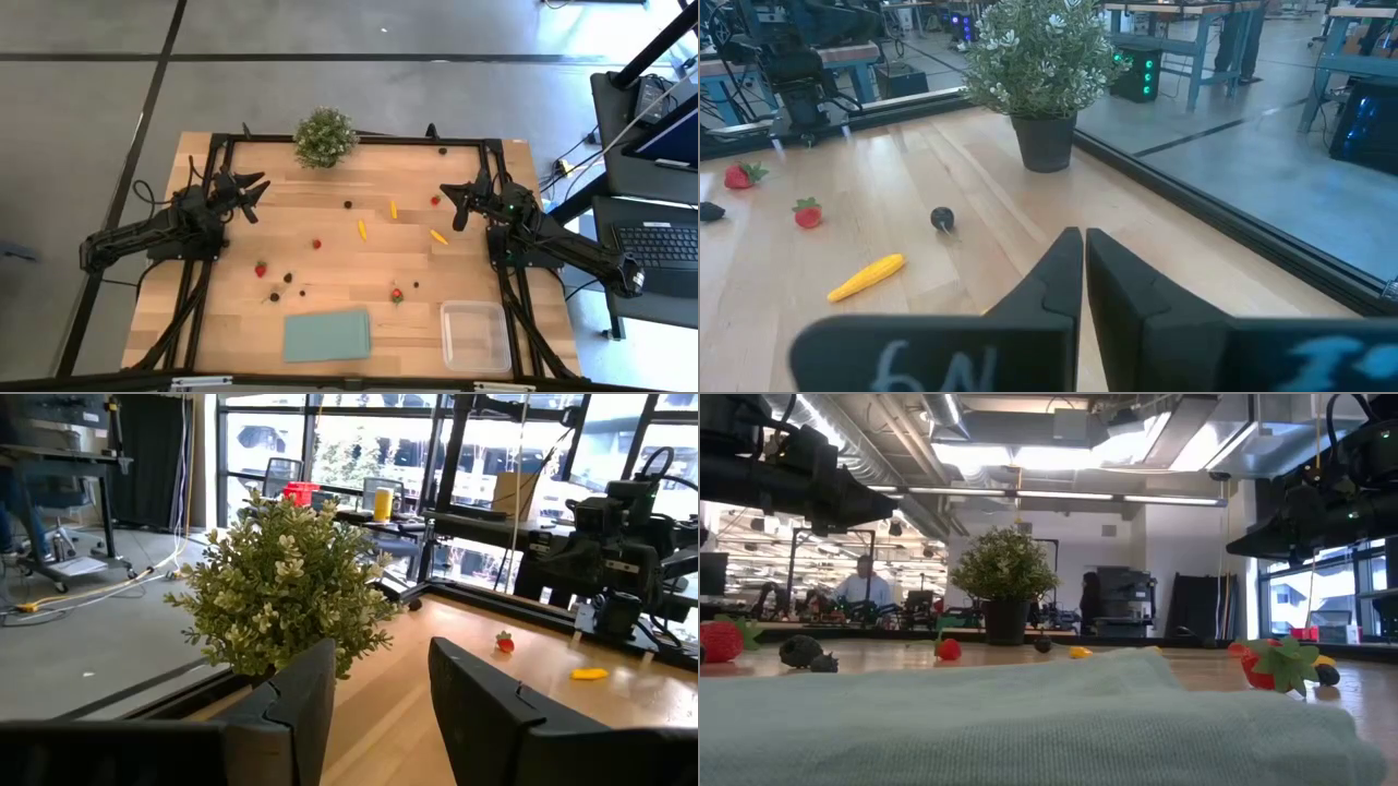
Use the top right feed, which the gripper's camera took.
In the gripper's forward direction, the gap from the tips to the plant near (x=1040, y=65) measures 29.4cm.
The sideways and vertical offset from the gripper's axis to the plant near (x=1040, y=65) is 2.0cm to the left and 5.4cm up.
The forward distance from the fingertips along the approach axis to the dark berry near (x=943, y=218) is 24.5cm.
